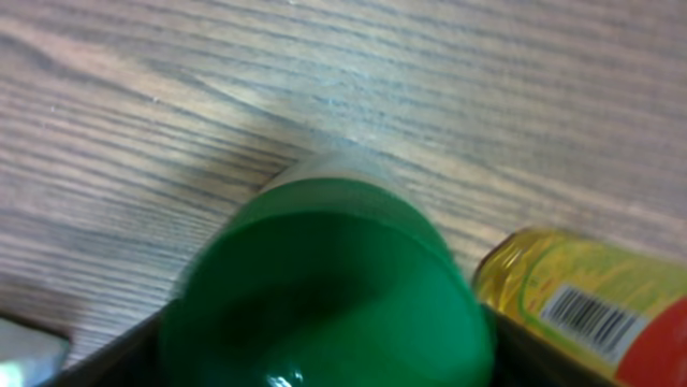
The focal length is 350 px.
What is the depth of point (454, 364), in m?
0.067
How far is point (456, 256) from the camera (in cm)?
16.9
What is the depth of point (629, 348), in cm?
9.8
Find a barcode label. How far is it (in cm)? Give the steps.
Pixel: (604, 327)
Edges: (554, 295), (631, 343)
Apparent size = sqrt((631 - 554)^2 + (343 - 295)^2) = 91 px
Real size ≈ 2.8 cm
Distance from the camera = focal length * real size / apparent size = 350 * 2.8 / 91 = 10.8 cm
